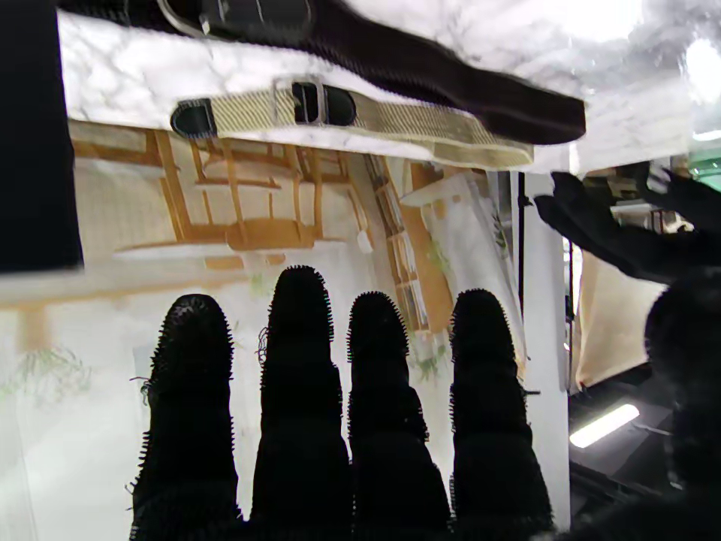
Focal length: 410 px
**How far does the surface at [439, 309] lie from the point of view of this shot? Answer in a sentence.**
The surface at [439, 309] has a depth from the camera of 1.061 m.

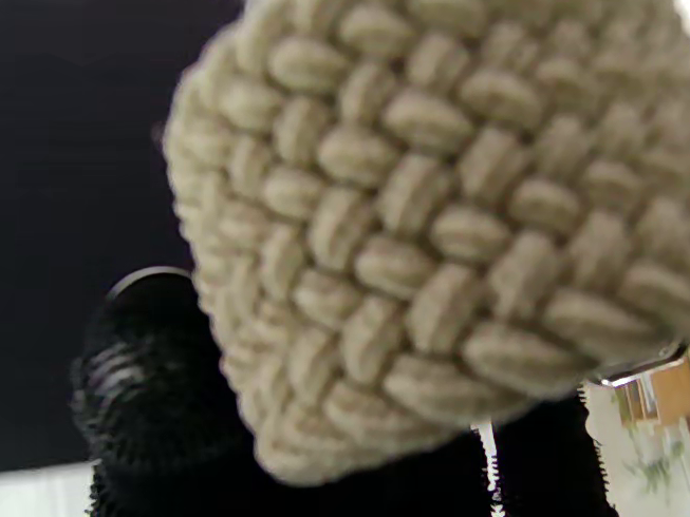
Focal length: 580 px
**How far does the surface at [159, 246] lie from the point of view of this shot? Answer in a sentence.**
The surface at [159, 246] has a depth from the camera of 0.182 m.

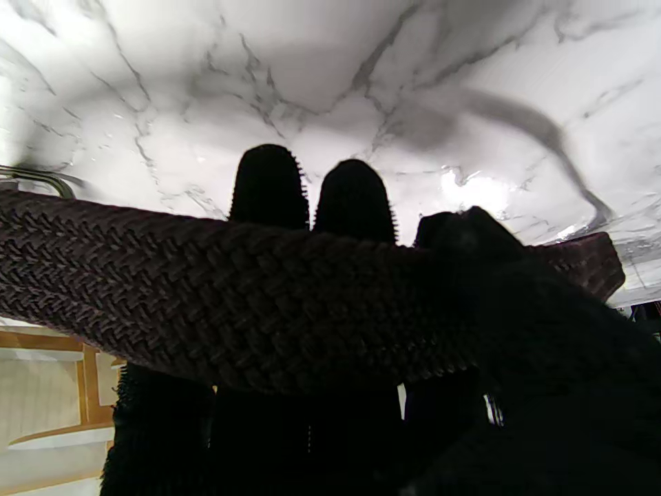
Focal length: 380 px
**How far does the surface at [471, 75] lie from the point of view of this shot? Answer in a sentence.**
The surface at [471, 75] has a depth from the camera of 0.125 m.

